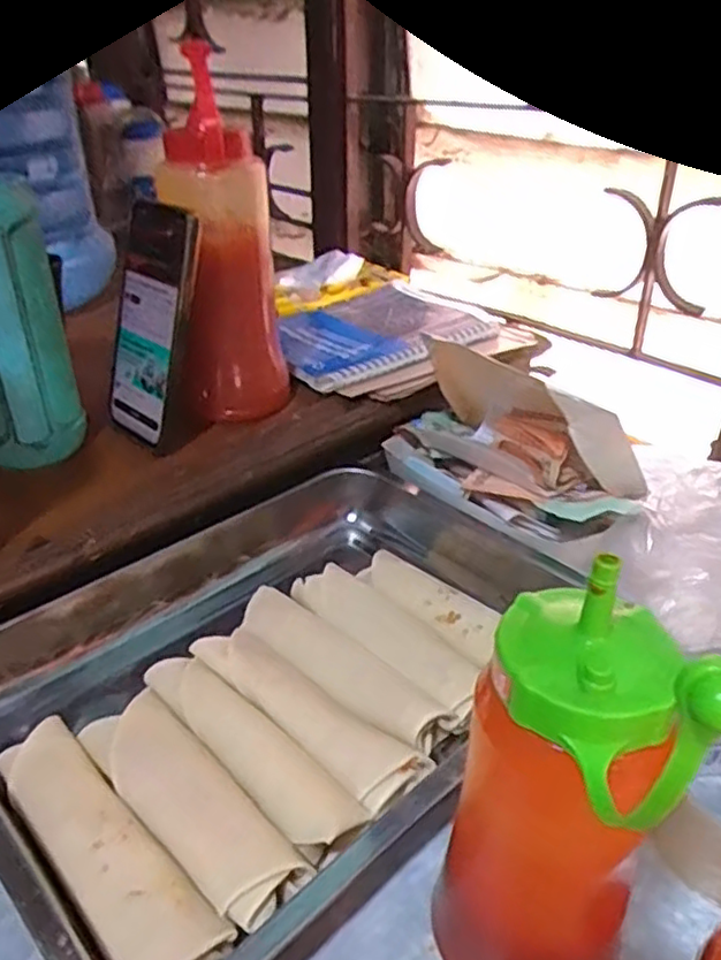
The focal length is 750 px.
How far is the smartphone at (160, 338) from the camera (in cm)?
51.5
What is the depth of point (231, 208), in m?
0.479
